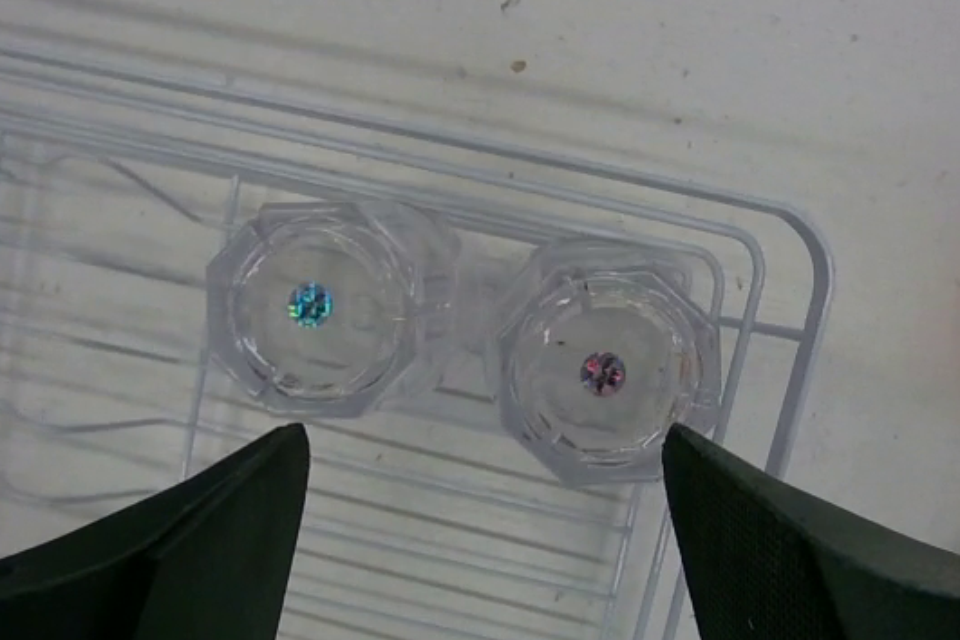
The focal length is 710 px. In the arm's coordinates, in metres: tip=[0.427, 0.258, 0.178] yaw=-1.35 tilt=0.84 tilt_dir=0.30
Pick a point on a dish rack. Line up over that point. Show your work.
Dish rack: at (481, 608)
Spot straight below the gripper: (498, 390)
Gap right in the picture ≈ -0.016 m
Gap up in the picture ≈ -0.112 m
Picture right, in the arm's axes = (cos(yaw), sin(yaw)) = (cos(-1.35), sin(-1.35)) = (0.219, -0.976)
Picture up, in the arm's axes = (-sin(yaw), cos(yaw)) = (0.976, 0.219)
Move = gap right * picture right + gap up * picture up = -0.016 * (0.219, -0.976) + (-0.112) * (0.976, 0.219) = (-0.113, -0.009) m
Target = tip + move = (0.427, 0.258) + (-0.113, -0.009) = (0.314, 0.249) m
Distance to move = sqrt((-0.113)^2 + (-0.009)^2) = 0.113 m
Already lined up (within 0.02 m)? 0.113 >= 0.02, so no
